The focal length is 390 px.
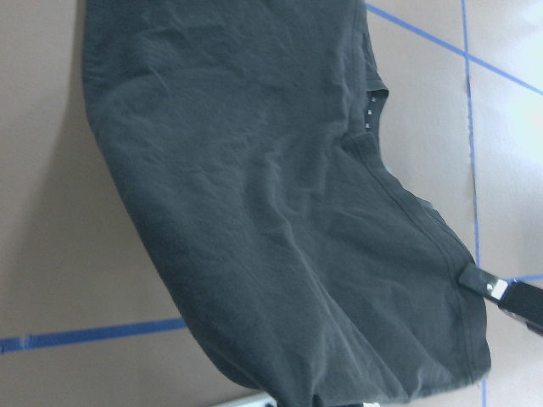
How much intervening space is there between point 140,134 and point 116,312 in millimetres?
145

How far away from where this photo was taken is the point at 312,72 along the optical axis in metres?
0.44

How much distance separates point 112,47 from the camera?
331 millimetres

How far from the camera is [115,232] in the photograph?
1.062 feet

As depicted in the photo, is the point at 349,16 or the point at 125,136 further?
the point at 349,16

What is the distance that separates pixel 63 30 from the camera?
1.031 ft

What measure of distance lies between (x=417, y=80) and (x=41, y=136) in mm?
512

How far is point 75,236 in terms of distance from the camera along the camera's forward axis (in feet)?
1.00

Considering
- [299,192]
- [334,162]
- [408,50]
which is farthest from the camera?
[408,50]

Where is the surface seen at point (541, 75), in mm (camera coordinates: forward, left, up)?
(871, -599, 289)

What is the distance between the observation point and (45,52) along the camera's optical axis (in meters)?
0.30

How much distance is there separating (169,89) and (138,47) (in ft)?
0.14

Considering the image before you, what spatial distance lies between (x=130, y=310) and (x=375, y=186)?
0.29 meters

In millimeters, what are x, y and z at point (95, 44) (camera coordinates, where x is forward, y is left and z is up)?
(325, 146, 133)

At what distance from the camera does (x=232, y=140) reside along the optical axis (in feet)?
1.21

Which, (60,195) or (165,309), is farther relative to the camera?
(165,309)

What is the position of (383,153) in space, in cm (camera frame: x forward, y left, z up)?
(53.2, -15.1, 7.1)

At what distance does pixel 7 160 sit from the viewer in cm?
28.4

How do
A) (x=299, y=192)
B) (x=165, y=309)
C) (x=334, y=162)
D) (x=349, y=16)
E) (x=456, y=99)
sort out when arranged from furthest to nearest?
1. (x=456, y=99)
2. (x=349, y=16)
3. (x=334, y=162)
4. (x=299, y=192)
5. (x=165, y=309)

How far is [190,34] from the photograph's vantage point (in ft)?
1.19

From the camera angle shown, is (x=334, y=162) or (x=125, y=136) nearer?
(x=125, y=136)

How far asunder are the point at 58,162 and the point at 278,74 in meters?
0.23

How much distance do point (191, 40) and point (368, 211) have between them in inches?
9.75
